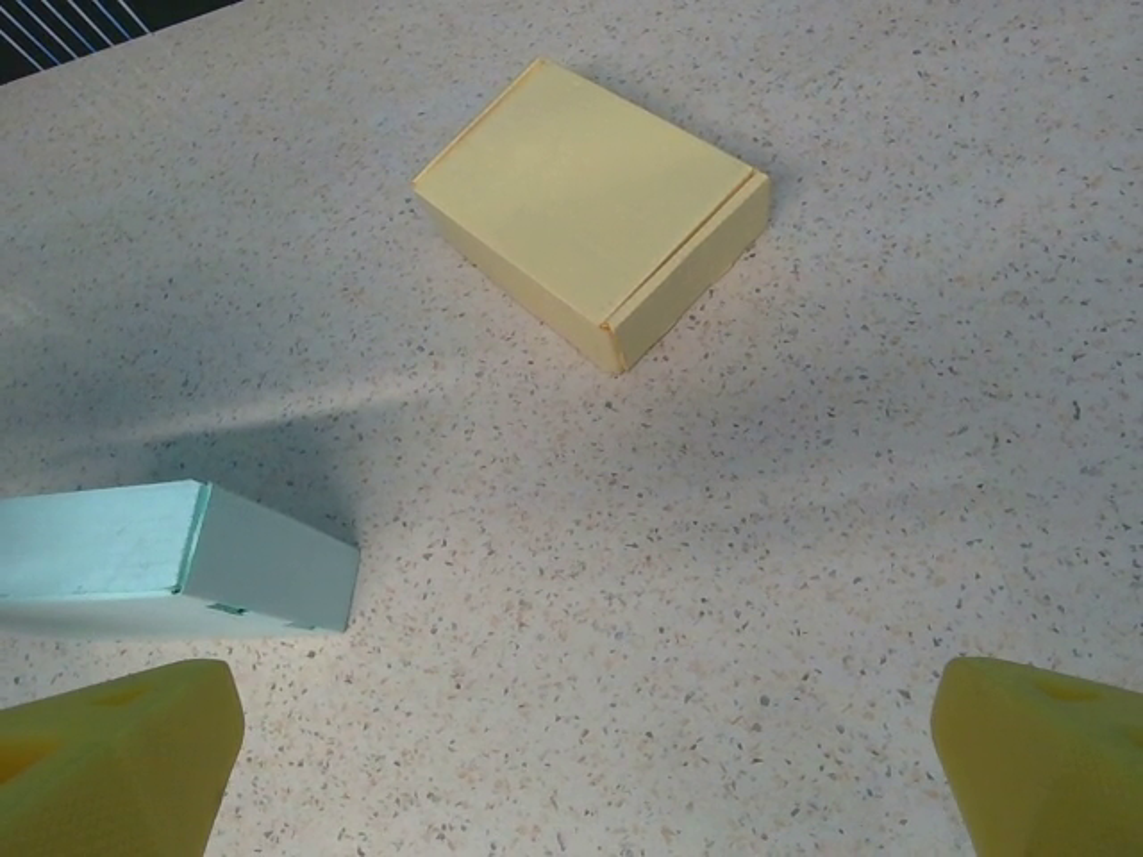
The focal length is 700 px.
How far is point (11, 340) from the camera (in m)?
0.47
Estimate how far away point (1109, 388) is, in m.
0.28
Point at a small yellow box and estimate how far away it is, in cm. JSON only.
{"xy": [590, 206], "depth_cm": 32.6}
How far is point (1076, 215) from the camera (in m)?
0.30
